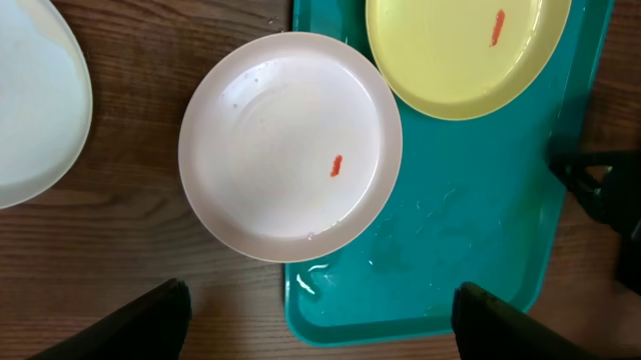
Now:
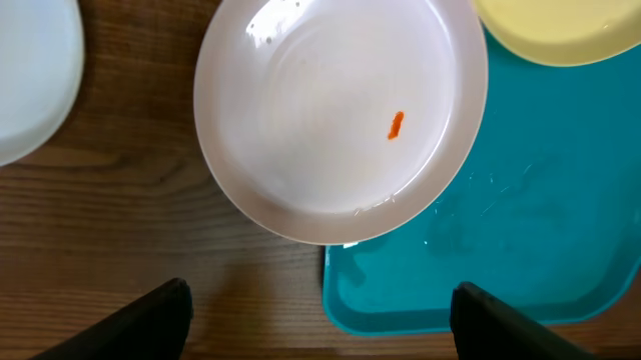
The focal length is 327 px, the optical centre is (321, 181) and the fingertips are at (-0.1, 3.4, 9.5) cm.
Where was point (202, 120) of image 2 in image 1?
[185, 164]
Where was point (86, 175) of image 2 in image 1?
[82, 212]
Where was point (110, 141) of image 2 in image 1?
[105, 183]
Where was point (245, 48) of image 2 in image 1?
[218, 111]
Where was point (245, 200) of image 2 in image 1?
[219, 228]
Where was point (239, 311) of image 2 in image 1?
[213, 330]
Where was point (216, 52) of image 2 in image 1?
[197, 113]
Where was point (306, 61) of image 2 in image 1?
[264, 120]
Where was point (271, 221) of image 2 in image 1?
[240, 244]
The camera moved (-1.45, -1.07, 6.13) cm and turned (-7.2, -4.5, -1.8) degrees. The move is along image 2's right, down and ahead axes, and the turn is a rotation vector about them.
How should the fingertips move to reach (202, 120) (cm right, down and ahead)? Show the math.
Match in image 1: (185, 164)
Lens distortion: small, but the parallax is too slight for a reliable depth
Depth by eye ≈ 20.0 cm
Right of the camera = (x − centre x) × depth / focal length = (202 − 321) × 20.0 / 327 = -7.3 cm
Down from the camera = (y − centre y) × depth / focal length = (120 − 181) × 20.0 / 327 = -3.7 cm
From the fingertips = (right, down, depth) − fingertips = (-7.3, -3.7, 20.0) − (-0.1, 3.4, 9.5) = (-7.2, -7.1, 10.5) cm
Between the fingers? no
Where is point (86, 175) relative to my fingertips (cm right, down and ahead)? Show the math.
Match in image 1: (82, 212)
Lens distortion: small
Corrected for the turn = (82, 212) rotated by (7.2, 4.5, 1.8) degrees = (120, 164)
Shift in x = 120 − 86 = 34 px
Pixels from centre = 120 − 321 = -201 px
Depth = (focal length × move right − pixels from centre × move ahead) / shift = (327 × (-1.45) − (-201) × 6.13) / 34 = (-474.15 − (-1232.13)) / 34 = 757.98 / 34 = 22.3 cm
Right of the camera ≈ -16.3 cm
Down from the camera ≈ -0.4 cm
From the fingertips = (right, down, depth) − fingertips = (-16.3, -0.4, 22.3) − (-0.1, 3.4, 9.5) = (-16.2, -3.8, 12.8) cm
Between the fingers? no
